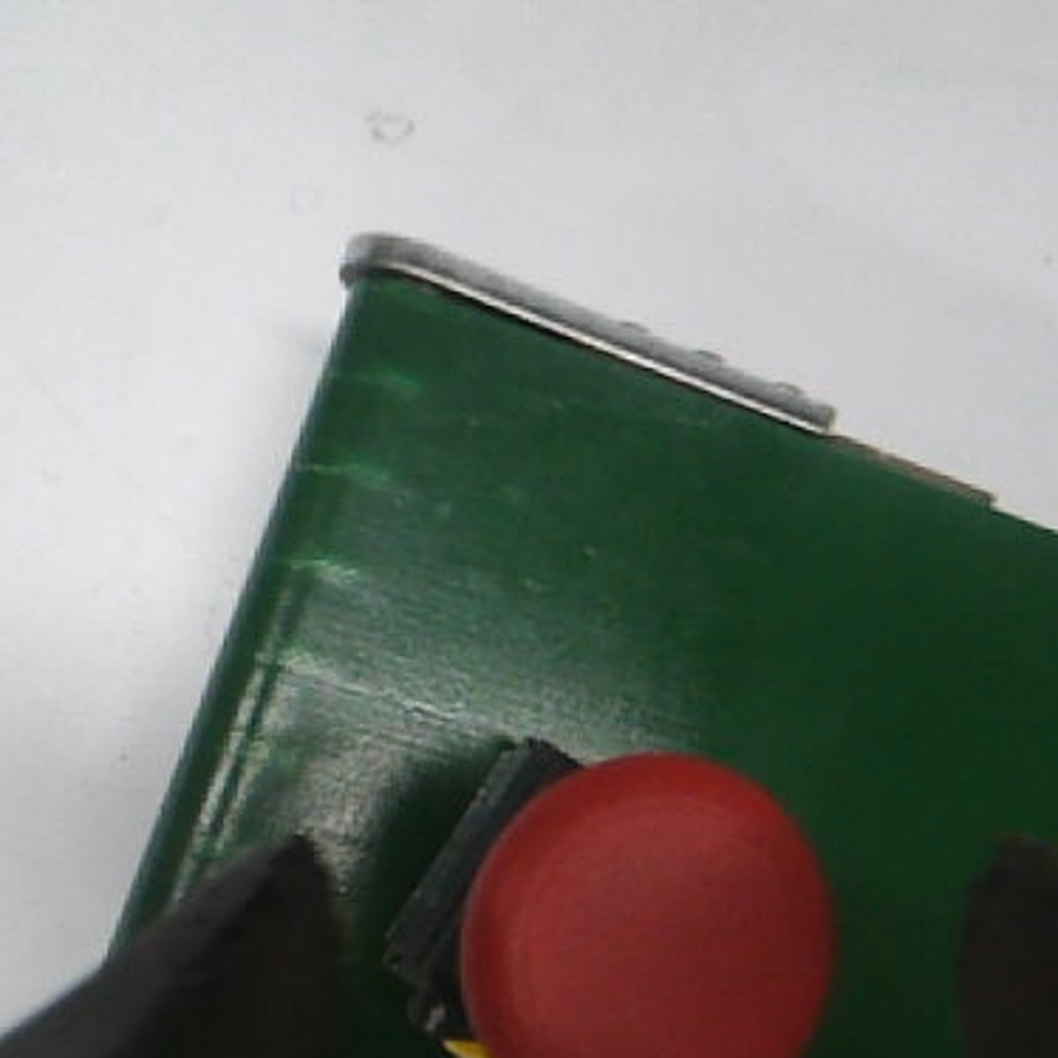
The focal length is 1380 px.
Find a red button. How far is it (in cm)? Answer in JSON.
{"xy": [649, 932], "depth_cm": 14.4}
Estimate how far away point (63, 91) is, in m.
0.267
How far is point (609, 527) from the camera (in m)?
0.216
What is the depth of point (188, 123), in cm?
27.2
